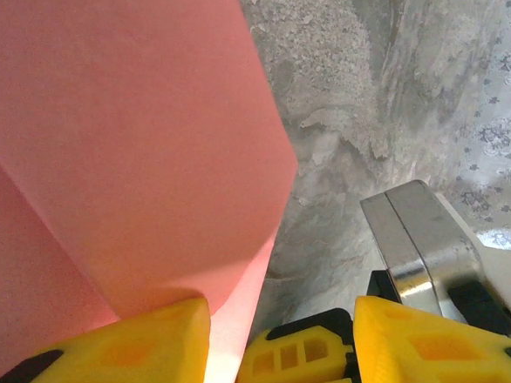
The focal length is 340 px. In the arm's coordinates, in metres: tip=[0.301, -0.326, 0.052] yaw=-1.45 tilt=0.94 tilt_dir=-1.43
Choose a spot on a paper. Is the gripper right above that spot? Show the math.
Paper: at (132, 144)
Going straight down, the gripper lands at: (228, 287)
Gap right in the image ≈ -0.022 m
Gap up in the image ≈ 0.051 m
Image right, in the arm's axes = (cos(yaw), sin(yaw)) = (cos(-1.45), sin(-1.45)) = (0.121, -0.993)
Image up, in the arm's axes = (-sin(yaw), cos(yaw)) = (0.993, 0.121)
Move = gap right × image right + gap up × image up = -0.022 × (0.121, -0.993) + 0.051 × (0.993, 0.121) = (0.048, 0.028) m
Target = tip + move = (0.301, -0.326) + (0.048, 0.028) = (0.349, -0.298) m
Length of the move = √(0.048² + 0.028²) = 0.056 m
Lined up (within 0.02 m)? 0.056 ≥ 0.02, so no
